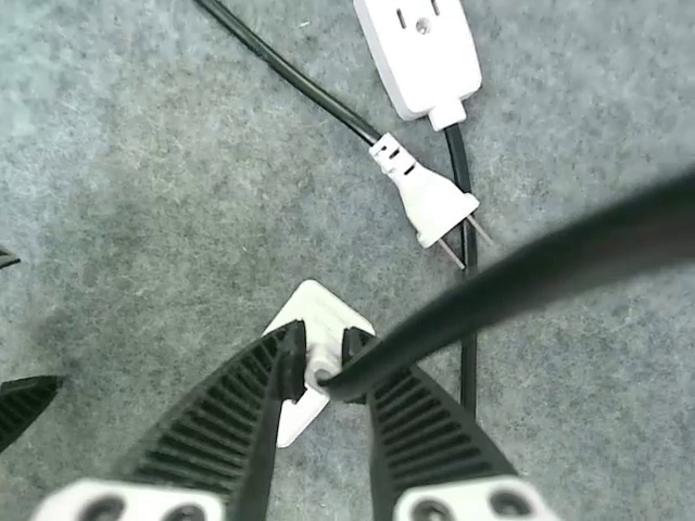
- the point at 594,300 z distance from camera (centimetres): 19.1
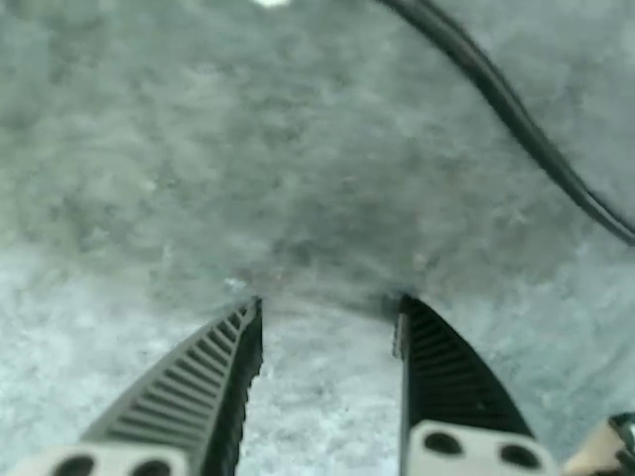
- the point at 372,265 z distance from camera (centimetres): 10.2
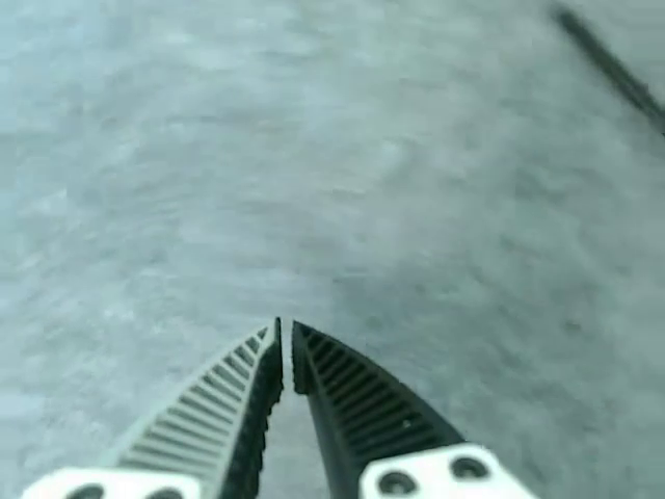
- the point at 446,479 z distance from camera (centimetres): 7.0
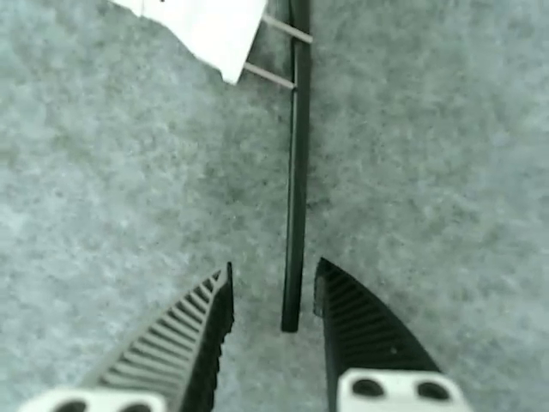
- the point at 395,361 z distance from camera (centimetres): 8.1
